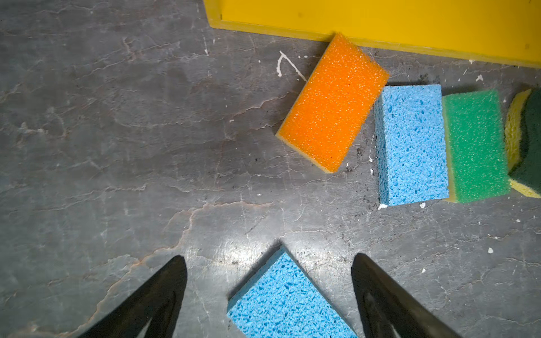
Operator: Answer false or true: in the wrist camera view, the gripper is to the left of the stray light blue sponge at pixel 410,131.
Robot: True
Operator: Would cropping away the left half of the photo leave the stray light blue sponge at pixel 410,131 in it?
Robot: Yes
